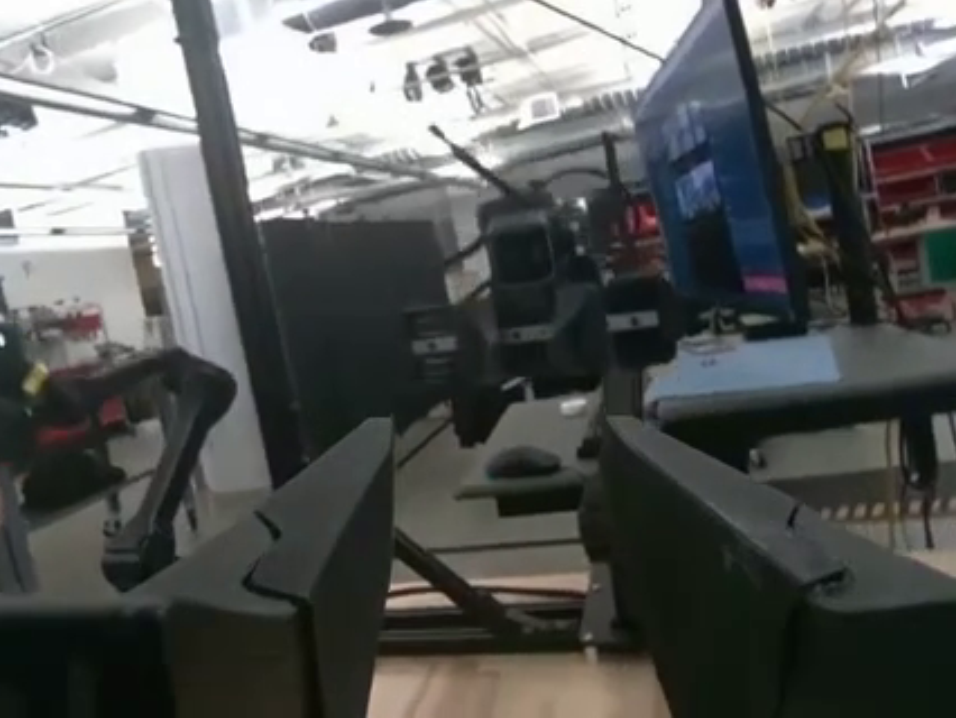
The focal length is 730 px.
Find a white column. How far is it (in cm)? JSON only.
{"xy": [173, 171], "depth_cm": 403.1}
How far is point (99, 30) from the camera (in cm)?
337.3
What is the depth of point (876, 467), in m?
3.079
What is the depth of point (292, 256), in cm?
385.8
